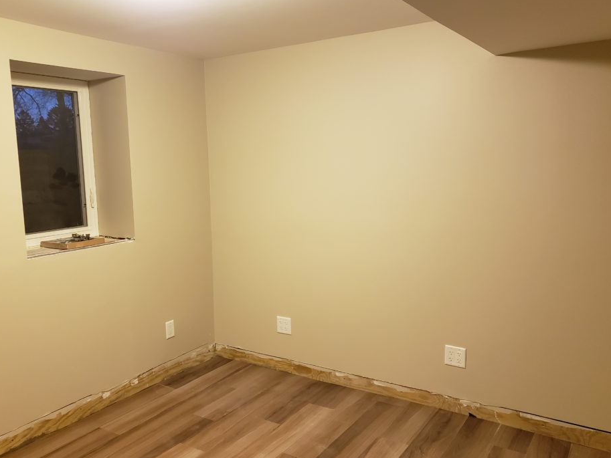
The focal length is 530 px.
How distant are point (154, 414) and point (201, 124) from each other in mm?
1831

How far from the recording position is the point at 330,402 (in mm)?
3041

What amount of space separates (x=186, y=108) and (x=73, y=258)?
1201 mm

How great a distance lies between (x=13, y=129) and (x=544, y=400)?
2.88 metres

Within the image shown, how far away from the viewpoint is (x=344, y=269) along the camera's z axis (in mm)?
3158

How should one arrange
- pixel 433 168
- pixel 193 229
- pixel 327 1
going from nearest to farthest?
pixel 327 1 < pixel 433 168 < pixel 193 229

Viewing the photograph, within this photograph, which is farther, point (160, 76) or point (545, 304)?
point (160, 76)

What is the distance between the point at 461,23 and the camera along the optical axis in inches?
72.2

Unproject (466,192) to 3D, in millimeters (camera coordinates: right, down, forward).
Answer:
(813, -183, 2708)

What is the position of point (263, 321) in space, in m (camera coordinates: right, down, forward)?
(-0.28, 0.62, 3.56)

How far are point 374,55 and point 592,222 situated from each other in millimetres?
1382

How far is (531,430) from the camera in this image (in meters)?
2.67

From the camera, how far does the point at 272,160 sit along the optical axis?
11.0 ft

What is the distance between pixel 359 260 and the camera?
309 centimetres

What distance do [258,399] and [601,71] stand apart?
241 centimetres

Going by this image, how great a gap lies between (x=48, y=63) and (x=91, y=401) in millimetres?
1816

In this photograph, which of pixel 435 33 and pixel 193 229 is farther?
pixel 193 229

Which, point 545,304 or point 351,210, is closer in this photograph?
point 545,304

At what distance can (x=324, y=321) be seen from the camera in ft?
10.8

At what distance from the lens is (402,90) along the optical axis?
284 cm

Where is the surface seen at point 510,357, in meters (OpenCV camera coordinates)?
(1.03, 0.65, 2.69)

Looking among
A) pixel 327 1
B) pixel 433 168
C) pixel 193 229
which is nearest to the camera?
pixel 327 1

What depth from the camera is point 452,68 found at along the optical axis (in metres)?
2.68
